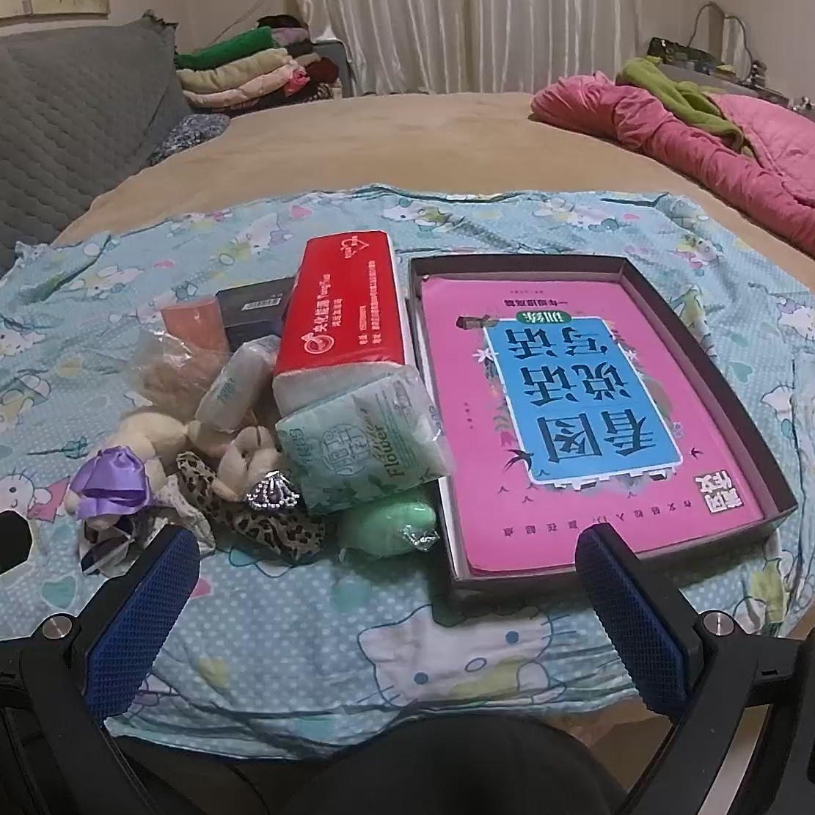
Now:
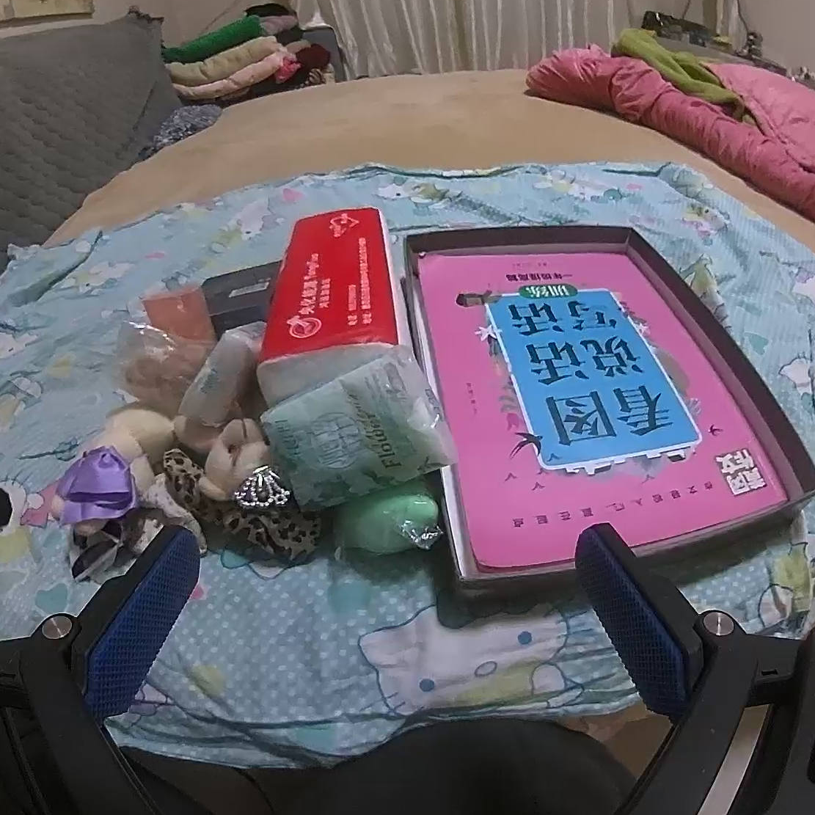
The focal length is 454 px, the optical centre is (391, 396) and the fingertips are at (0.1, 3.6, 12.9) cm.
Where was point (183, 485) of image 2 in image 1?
[196, 486]
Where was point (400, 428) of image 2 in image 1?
[405, 440]
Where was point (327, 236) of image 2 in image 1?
[338, 257]
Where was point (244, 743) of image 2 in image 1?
[244, 734]
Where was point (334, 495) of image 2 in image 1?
[340, 500]
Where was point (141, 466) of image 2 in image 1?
[154, 467]
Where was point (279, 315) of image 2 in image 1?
[294, 331]
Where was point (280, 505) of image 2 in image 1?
[289, 508]
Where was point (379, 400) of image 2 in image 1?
[387, 415]
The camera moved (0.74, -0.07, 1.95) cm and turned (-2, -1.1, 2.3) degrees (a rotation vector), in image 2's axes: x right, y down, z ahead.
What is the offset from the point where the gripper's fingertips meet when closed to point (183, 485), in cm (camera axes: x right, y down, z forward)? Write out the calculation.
Same point in image 1: (196, 486)
Lens distortion: too large to triangulate
Estimated depth ≈ 22.5 cm
Right of the camera ≈ -11.3 cm
Down from the camera ≈ 4.8 cm
From the fingertips = (right, down, depth) - fingertips = (-11.3, 4.8, 22.5) - (0.1, 3.6, 12.9) = (-11.4, 1.2, 9.6) cm
Between the fingers? no
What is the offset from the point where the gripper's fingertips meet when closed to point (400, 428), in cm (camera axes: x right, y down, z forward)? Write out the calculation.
Same point in image 1: (405, 440)
Lens distortion: small
Corrected for the turn = (405, 440) rotated by (2, 1.1, -2.3) degrees = (415, 423)
Shift in x = 415 - 400 = 15 px
Pixels from centre = 415 - 391 = 24 px
Depth = (focal length · move right - pixels from centre · move ahead) / shift = (454 · 0.74 - 24 · 1.95) / 15 = (335.96 - 46.8) / 15 = 289.16 / 15 = 19.3 cm
Right of the camera = (x - centre x) · depth / focal length = (400 - 391) · 19.3 / 454 = 0.4 cm
Down from the camera = (y - centre y) · depth / focal length = (428 - 396) · 19.3 / 454 = 1.4 cm
From the fingertips = (right, down, depth) - fingertips = (0.4, 1.4, 19.3) - (0.1, 3.6, 12.9) = (0.3, -2.2, 6.4) cm
Between the fingers? no
